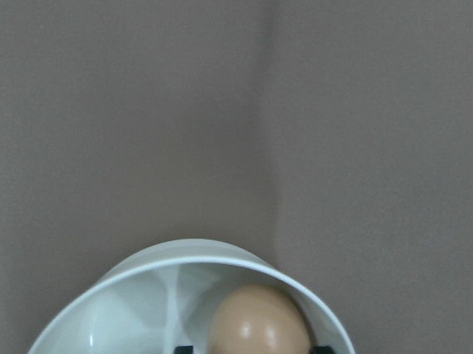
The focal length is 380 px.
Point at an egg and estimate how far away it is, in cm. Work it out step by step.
Location: (257, 320)
Opposite edges: (212, 319), (303, 319)
Size in the image = 303 - 212 = 91 px
Actual size ~ 3.6 cm
Distance from the camera = focal length * actual size / size in the image = 380 * 3.6 / 91 = 15.0 cm
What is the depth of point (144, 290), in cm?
16.9
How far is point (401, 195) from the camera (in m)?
0.168
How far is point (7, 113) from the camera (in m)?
0.158
